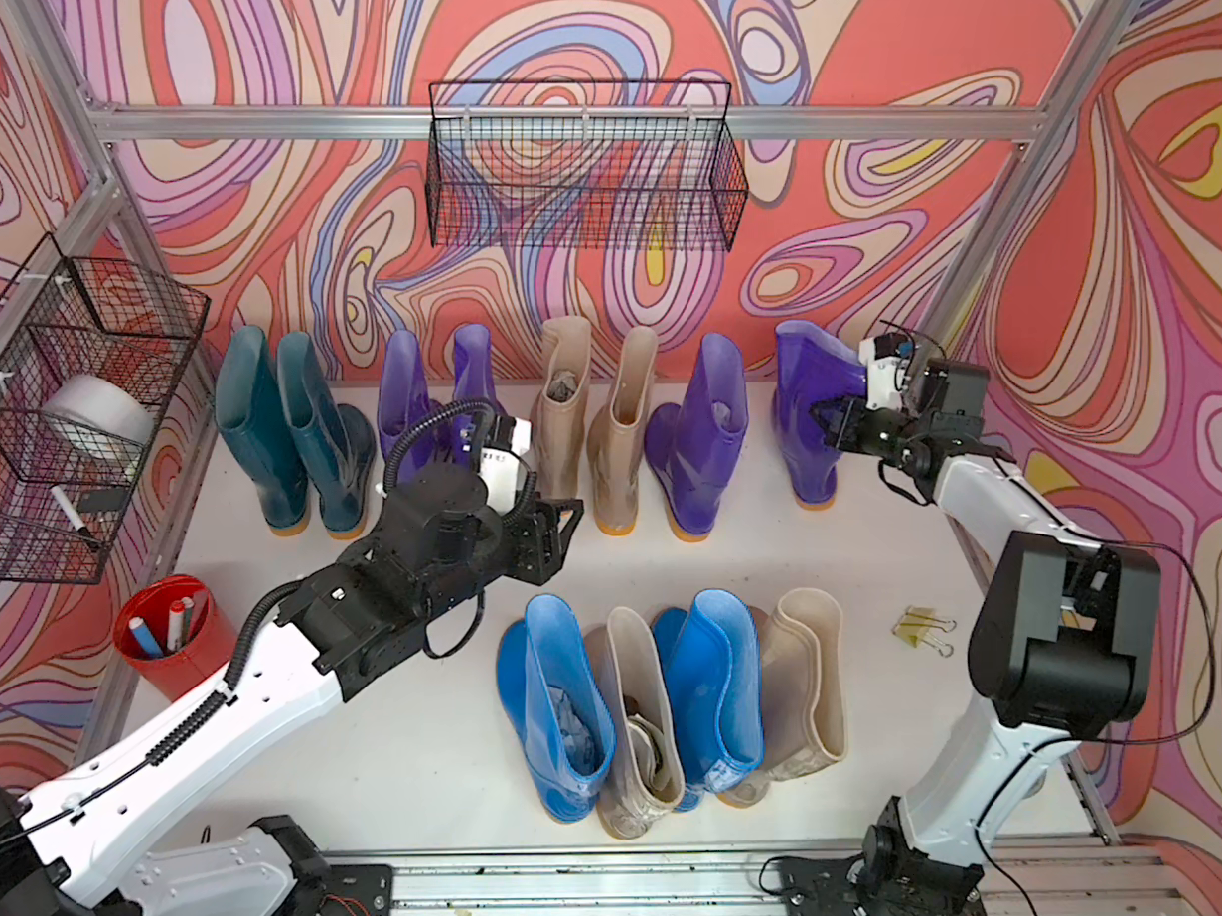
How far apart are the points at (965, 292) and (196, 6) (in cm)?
109.9
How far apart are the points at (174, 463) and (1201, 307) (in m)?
1.308
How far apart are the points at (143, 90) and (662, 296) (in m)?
0.755
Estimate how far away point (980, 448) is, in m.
0.716
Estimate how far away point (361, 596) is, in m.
0.513
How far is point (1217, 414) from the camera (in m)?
0.701
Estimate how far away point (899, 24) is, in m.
0.843
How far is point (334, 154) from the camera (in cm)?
96.3
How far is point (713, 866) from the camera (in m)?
0.785
